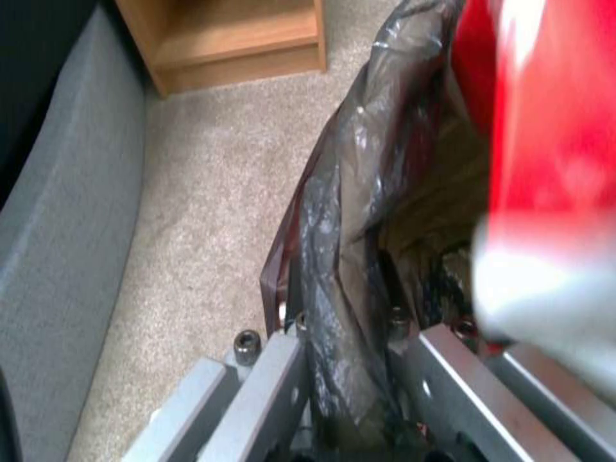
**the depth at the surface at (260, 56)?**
27.4 in

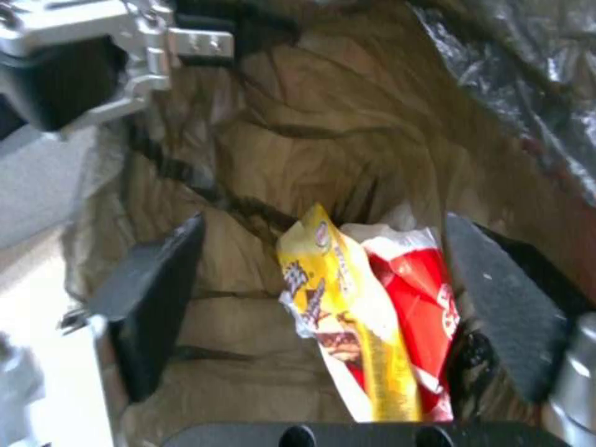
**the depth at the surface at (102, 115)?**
5.8 in

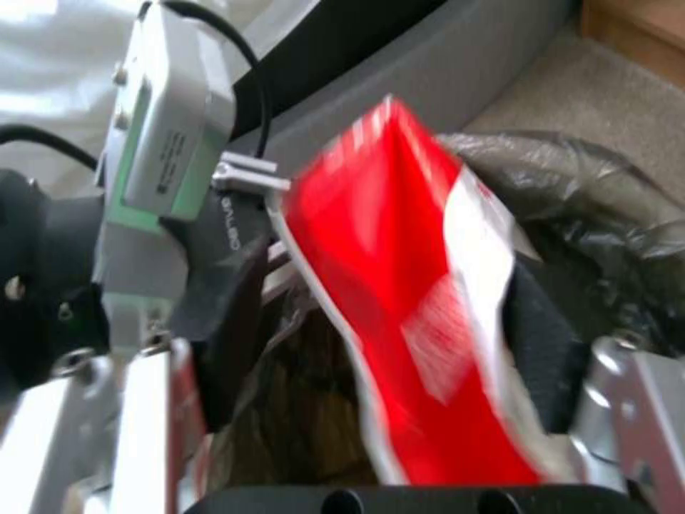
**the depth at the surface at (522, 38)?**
25.2 in

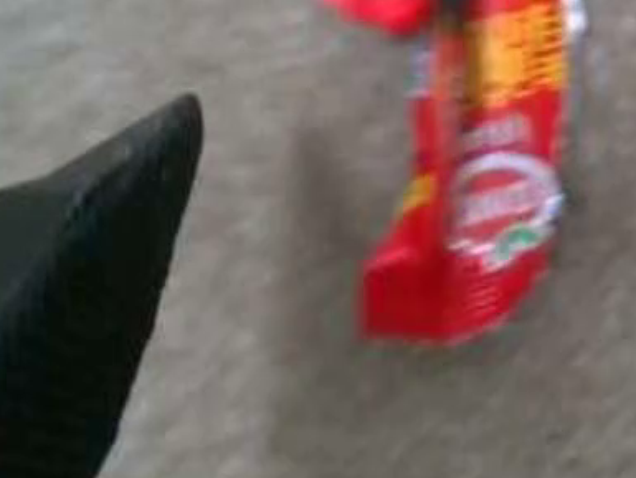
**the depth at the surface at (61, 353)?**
3.6 in

